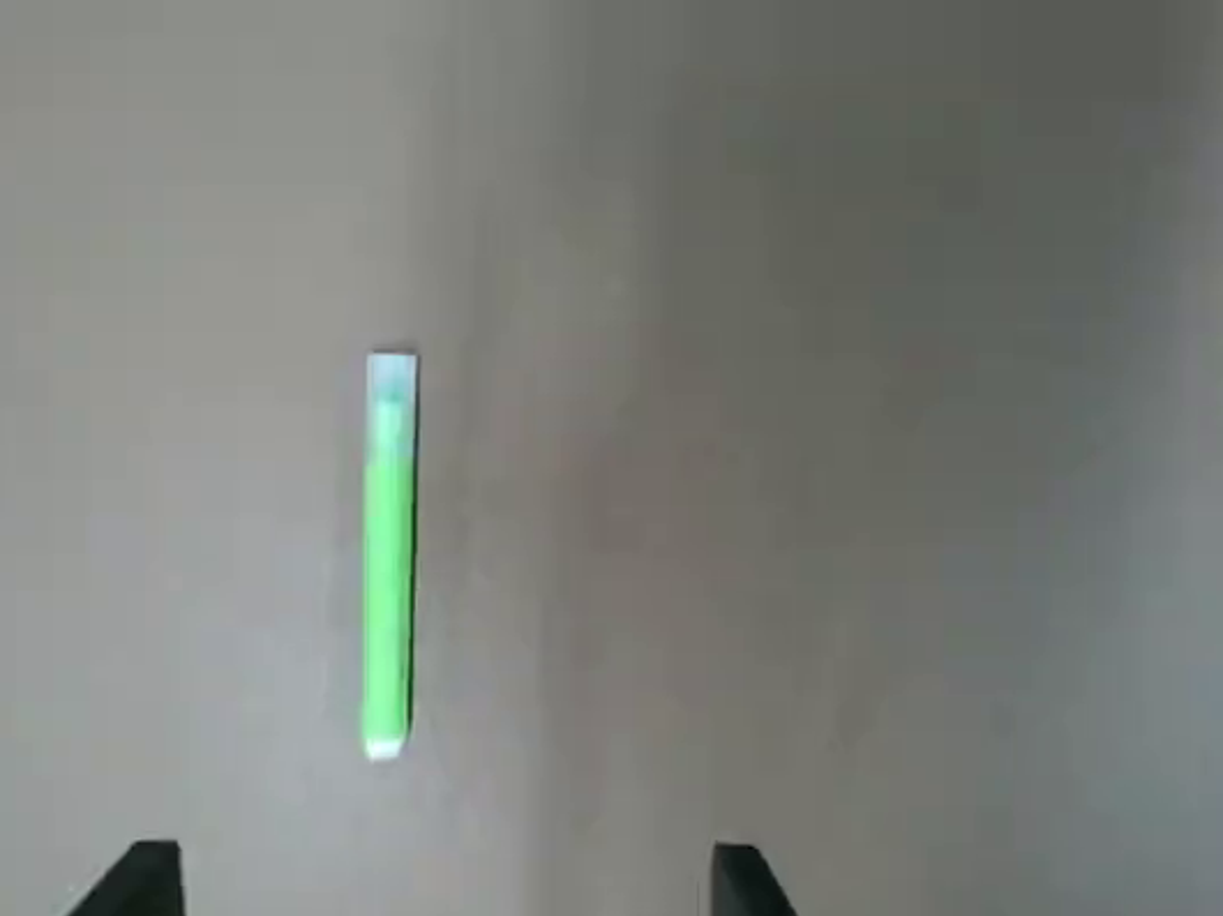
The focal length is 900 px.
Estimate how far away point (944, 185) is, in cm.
26.9
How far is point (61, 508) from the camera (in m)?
0.299
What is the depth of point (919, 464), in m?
0.284
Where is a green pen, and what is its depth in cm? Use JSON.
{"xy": [386, 557], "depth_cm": 29.4}
